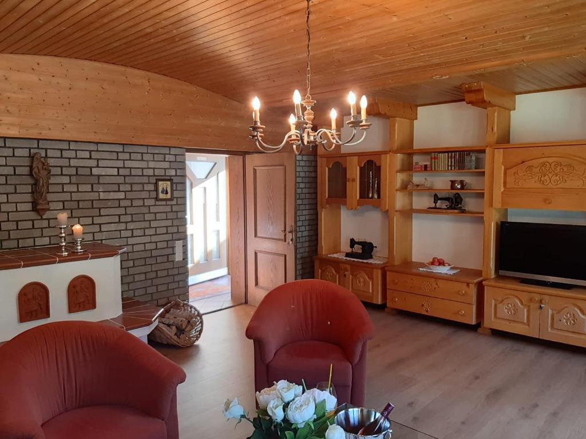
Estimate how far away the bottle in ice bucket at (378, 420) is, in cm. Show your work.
Opposite edges: (360, 435), (392, 404)
Physical size ≈ 17.7 cm
Apparent size = √((392 - 360)² + (435 - 404)²) = 45 px
Focal length ≈ 470 px
Depth = focal length × physical size / apparent size = 470 × 17.7 / 45 = 184.9 cm
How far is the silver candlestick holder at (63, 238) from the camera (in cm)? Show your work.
Opposite edges: (62, 224), (63, 256)
Physical size ≈ 26.2 cm
Apparent size = √((63 - 62)² + (256 - 224)²) = 32 px
Depth = focal length × physical size / apparent size = 470 × 26.2 / 32 = 384.8 cm
